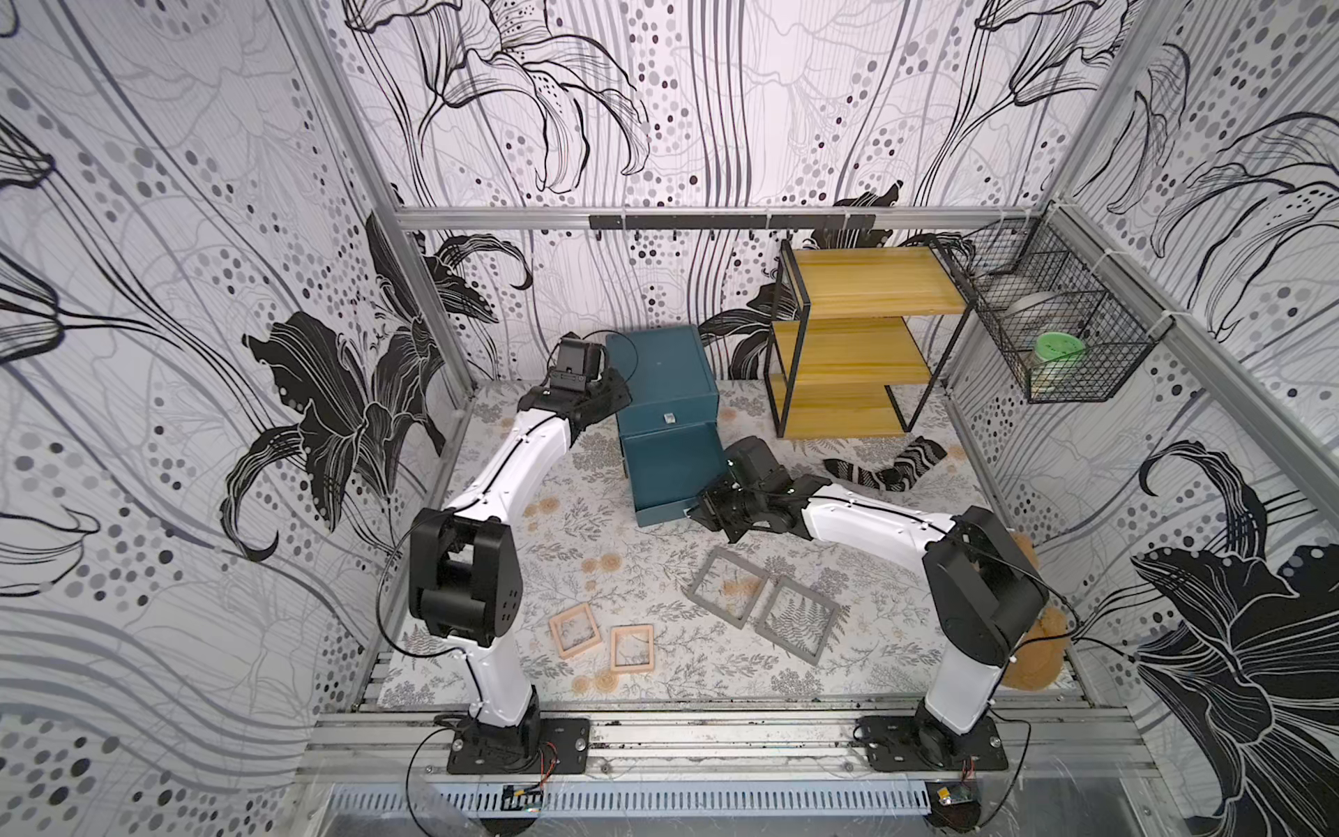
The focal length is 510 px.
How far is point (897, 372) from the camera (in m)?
1.008
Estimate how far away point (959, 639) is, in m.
0.507
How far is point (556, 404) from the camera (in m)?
0.645
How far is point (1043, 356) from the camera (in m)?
0.808
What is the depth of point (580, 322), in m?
1.145
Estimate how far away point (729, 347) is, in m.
1.207
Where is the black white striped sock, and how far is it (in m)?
(923, 452), 1.075 m
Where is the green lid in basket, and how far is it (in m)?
(1049, 346), 0.809 m
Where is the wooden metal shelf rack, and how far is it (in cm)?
(860, 340), 108.1 cm
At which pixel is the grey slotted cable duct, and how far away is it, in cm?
(884, 796), 71.2 cm
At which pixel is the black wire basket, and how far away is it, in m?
(1061, 318), 0.910 m
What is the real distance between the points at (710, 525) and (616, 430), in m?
0.252
